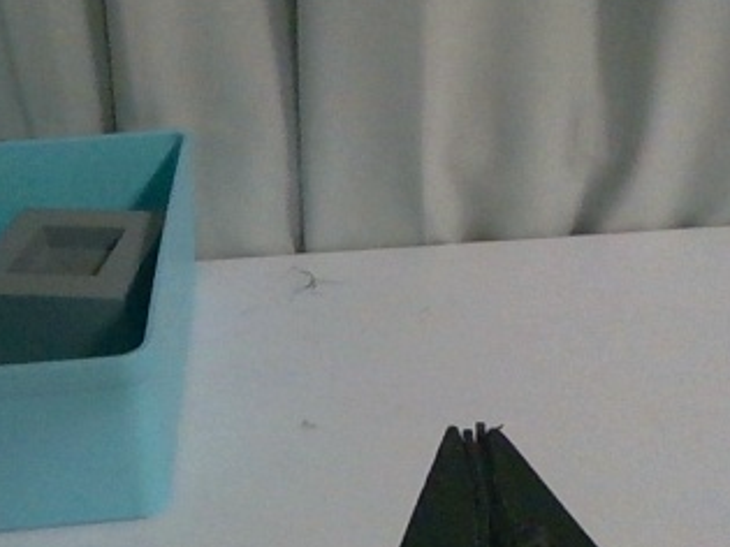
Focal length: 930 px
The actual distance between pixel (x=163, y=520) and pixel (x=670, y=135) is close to 40.3 cm.
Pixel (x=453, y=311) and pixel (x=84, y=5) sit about 29.1 cm from each other.
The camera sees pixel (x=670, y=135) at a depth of 61.3 cm.
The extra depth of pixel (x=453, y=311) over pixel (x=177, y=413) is 10.6 cm.
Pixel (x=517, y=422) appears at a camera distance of 50.2 cm.
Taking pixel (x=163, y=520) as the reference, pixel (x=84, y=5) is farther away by 8.4 cm.
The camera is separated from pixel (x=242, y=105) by 58.3 cm.
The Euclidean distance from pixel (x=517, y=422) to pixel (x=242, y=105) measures 25.9 cm.
